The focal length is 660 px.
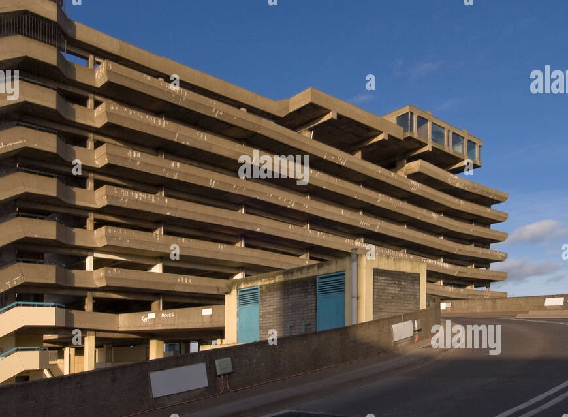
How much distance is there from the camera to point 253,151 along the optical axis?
5618cm

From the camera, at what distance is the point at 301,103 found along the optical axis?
60.6 metres

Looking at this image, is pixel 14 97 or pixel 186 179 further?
pixel 186 179

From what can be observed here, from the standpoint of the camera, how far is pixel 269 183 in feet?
199

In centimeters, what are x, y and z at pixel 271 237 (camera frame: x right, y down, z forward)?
(-107, 254, 5822)

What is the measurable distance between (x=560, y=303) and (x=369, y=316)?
25350 mm

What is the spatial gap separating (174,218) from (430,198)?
40.0 meters

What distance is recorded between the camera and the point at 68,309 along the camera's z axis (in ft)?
152

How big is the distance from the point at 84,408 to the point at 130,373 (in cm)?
115

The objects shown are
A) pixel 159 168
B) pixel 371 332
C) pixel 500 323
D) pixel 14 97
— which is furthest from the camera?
pixel 159 168

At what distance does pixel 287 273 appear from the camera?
2639cm

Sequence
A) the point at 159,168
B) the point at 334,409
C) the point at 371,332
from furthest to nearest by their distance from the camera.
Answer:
the point at 159,168
the point at 371,332
the point at 334,409

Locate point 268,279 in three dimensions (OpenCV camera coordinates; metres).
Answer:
(-0.66, 2.95, 27.31)

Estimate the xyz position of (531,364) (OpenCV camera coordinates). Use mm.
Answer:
(6224, 3918, 16679)

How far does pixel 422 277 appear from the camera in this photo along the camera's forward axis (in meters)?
26.4

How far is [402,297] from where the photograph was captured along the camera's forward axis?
81.2 ft

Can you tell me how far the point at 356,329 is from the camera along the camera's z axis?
1809cm

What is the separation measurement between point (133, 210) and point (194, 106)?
33.5ft

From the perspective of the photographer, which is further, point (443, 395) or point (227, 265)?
point (227, 265)

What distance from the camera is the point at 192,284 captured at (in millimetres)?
50303

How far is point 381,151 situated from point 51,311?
46.5 metres

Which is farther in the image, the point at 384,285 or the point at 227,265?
the point at 227,265

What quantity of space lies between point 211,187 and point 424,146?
35.2 meters
